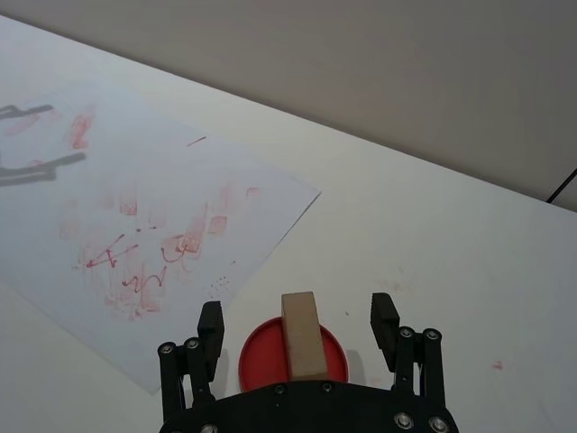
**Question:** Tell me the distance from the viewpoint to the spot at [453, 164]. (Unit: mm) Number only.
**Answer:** 393

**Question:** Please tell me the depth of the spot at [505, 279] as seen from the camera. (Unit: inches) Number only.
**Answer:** 11.9

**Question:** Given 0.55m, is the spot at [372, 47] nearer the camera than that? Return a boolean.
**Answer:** True

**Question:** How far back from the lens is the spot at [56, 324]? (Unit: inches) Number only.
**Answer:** 9.0

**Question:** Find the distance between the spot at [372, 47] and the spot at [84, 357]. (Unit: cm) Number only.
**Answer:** 35.0

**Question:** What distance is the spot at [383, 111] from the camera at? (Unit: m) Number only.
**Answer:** 0.379

